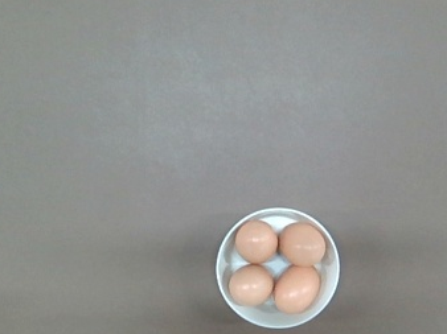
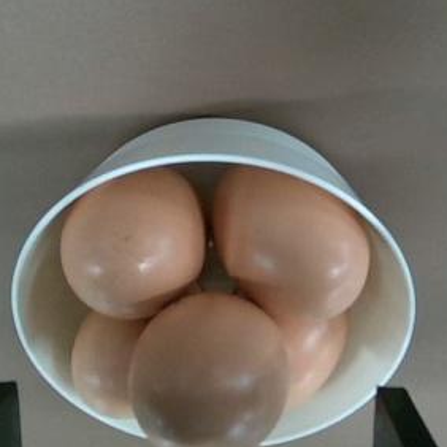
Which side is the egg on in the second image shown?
left

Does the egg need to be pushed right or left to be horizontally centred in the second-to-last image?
left

